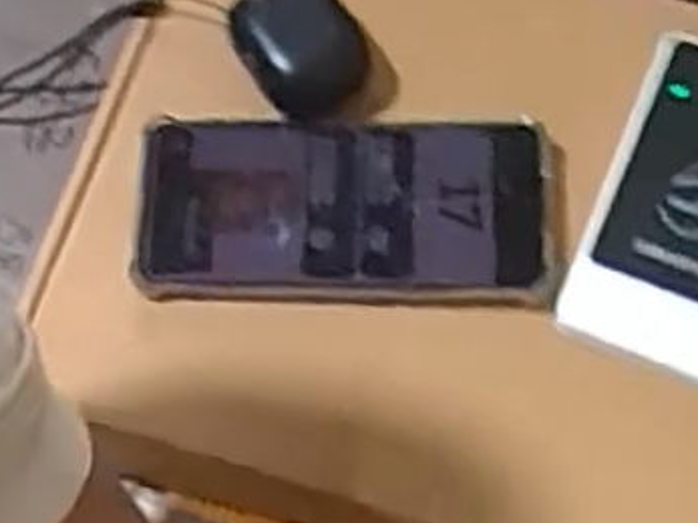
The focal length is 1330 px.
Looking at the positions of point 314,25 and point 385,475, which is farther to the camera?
point 314,25

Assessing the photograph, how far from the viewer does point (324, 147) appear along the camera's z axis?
1.748 ft

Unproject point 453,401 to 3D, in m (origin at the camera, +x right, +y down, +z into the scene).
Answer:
(0.040, 0.054, 0.510)

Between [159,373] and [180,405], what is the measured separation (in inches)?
0.59

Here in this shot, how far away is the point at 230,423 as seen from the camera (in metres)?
0.510

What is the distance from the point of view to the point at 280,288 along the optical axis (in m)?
0.521

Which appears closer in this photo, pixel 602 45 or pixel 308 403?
pixel 308 403

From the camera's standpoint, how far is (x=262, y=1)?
1.817 feet

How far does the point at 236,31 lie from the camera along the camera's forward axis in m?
0.550

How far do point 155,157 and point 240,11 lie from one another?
2.71 inches

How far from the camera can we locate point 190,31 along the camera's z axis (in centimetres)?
57.3

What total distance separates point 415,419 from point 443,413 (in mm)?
11

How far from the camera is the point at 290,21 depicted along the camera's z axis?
55.6 cm

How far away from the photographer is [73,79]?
0.636 m

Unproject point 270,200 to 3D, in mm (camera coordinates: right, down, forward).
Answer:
(-31, -24, 529)

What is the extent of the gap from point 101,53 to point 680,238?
0.279 meters

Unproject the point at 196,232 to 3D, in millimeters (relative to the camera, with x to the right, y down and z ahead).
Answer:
(-60, -12, 528)

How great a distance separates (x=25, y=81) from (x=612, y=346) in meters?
0.310

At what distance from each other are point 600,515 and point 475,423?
5.8 centimetres

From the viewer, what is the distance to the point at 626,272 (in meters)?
0.516

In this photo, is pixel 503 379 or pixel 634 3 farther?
pixel 634 3
